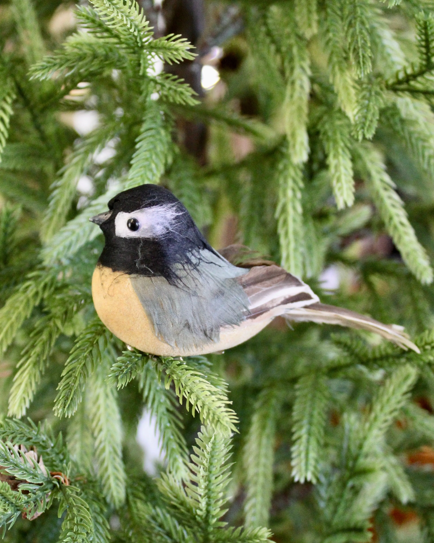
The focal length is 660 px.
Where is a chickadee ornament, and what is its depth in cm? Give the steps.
Location: (193, 285)
Edges: (101, 255), (418, 350)
Size in pixels = √((418 - 101)² + (350 - 255)²) = 331 px
Physical size ≈ 12.6 cm
Distance from the camera = focal length · physical size / size in pixels = 660 · 12.6 / 331 = 25.1 cm
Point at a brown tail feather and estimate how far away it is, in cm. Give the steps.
Location: (350, 322)
Edges: (289, 308), (418, 349)
Size in pixels = √((418 - 289)² + (349 - 308)²) = 135 px
Physical size ≈ 5.7 cm
Distance from the camera = focal length · physical size / size in pixels = 660 · 5.7 / 135 = 27.9 cm
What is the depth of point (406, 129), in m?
0.308
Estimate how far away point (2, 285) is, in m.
0.307
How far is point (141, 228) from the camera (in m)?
0.248
